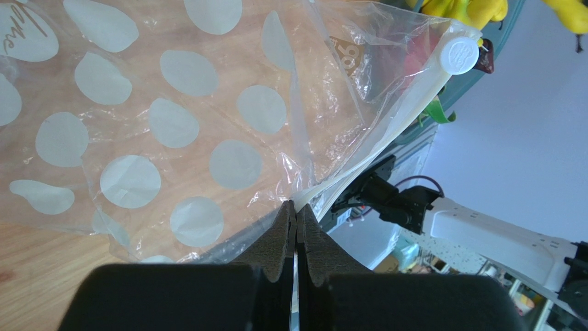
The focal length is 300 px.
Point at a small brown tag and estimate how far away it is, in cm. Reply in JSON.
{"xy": [350, 51], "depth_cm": 33.7}
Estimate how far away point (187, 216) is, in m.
0.310
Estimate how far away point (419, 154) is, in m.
0.786
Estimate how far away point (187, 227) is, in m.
0.314
